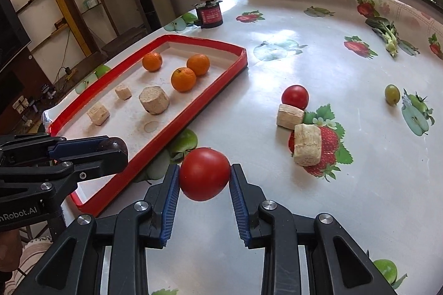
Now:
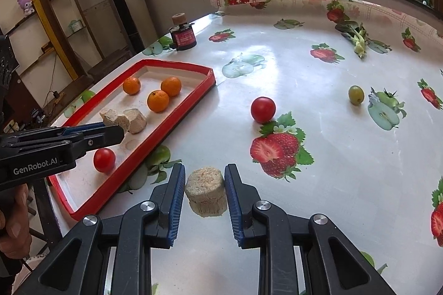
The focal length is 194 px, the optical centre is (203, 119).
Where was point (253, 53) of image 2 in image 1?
[285, 37]
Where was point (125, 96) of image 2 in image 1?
[144, 73]
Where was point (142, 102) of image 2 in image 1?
[164, 80]
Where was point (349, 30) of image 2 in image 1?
[380, 26]
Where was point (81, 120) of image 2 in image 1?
[93, 98]
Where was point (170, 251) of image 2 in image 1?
[194, 254]
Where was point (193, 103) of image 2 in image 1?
[223, 84]
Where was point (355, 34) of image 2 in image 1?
[387, 32]
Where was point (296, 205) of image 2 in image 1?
[335, 207]
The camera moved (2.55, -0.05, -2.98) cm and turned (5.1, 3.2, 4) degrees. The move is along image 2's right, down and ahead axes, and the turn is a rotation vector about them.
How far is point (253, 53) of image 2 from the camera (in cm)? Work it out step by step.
Match in image 1: (285, 37)
Lens distortion: too large to triangulate
Estimated depth ≈ 37.5 cm
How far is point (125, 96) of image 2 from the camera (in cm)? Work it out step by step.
Match in image 1: (144, 73)
Lens distortion: too large to triangulate
Estimated depth ≈ 36.9 cm
